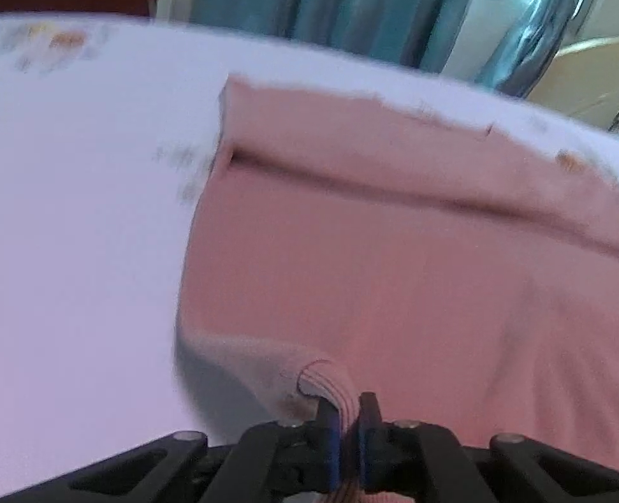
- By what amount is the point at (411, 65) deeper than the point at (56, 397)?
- 130 cm.
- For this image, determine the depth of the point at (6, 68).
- 45 cm.
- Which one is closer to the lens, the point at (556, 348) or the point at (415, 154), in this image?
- The point at (556, 348).
